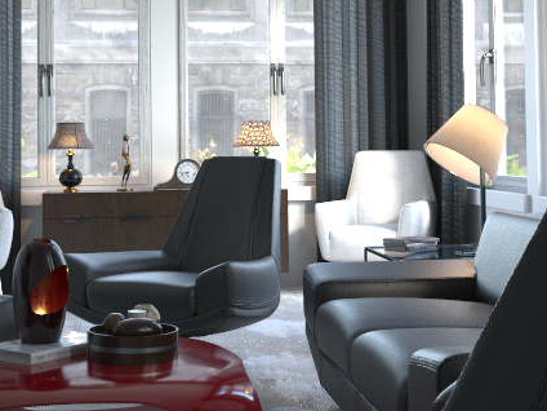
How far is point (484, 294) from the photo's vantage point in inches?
152

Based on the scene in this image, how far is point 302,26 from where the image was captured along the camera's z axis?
7.11 meters

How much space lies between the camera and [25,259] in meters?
3.11

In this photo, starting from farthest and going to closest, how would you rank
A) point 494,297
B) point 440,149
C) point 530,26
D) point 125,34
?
point 125,34
point 530,26
point 440,149
point 494,297

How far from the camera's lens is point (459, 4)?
6.30 m

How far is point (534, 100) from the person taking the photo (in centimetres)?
546

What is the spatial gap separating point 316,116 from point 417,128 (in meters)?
0.68

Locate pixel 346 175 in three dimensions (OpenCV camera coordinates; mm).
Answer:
(446, -188, 7006)

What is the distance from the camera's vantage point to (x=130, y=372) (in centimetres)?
292

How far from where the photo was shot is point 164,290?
4240 millimetres

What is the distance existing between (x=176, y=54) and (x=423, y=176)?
1.69 m

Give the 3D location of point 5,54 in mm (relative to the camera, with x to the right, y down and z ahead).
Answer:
(-1594, -894, 6749)

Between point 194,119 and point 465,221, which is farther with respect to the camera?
point 194,119

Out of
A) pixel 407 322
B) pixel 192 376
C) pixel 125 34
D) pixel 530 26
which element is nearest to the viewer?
pixel 192 376

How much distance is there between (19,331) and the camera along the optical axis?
314cm

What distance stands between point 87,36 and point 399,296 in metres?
3.63

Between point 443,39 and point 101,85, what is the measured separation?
2.10 meters

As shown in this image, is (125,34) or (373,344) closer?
(373,344)

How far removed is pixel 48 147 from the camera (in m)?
6.53

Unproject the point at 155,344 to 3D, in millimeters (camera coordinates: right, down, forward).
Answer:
(-306, 357, 3013)

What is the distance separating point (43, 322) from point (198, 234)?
1767mm

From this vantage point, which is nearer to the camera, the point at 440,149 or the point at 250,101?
the point at 440,149

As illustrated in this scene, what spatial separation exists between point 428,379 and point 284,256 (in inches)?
166
